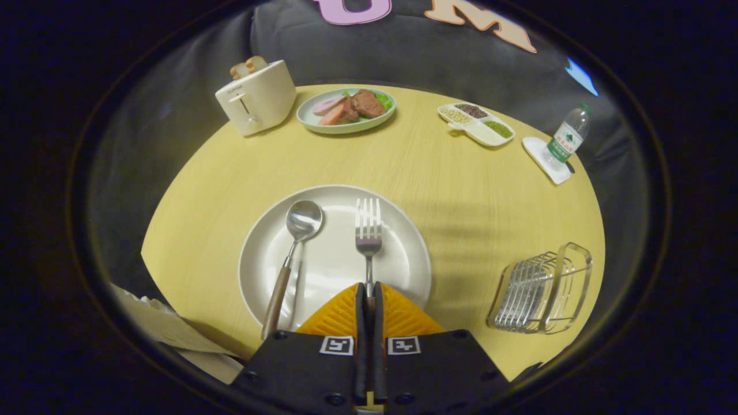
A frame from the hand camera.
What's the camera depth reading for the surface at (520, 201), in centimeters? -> 24.0 cm
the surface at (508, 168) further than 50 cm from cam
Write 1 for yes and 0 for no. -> 0
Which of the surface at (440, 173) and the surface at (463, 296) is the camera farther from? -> the surface at (440, 173)
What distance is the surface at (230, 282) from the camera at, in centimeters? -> 19.6 cm
